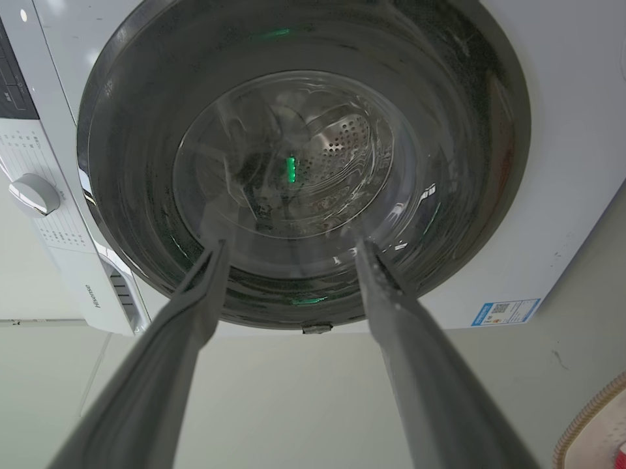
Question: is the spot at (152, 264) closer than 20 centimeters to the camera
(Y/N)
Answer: N

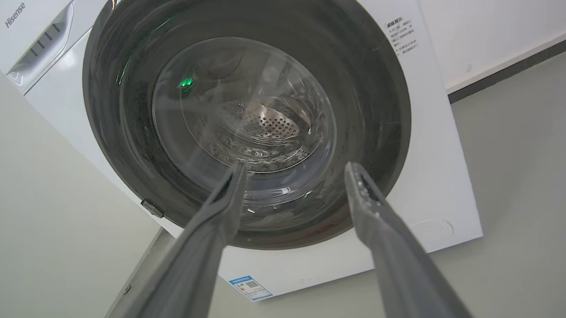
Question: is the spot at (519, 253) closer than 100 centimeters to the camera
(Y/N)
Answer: Y

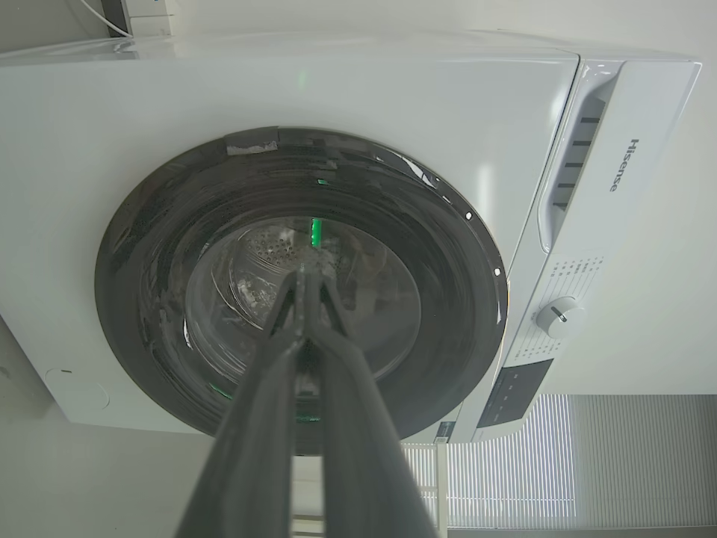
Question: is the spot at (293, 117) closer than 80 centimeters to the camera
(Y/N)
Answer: Y

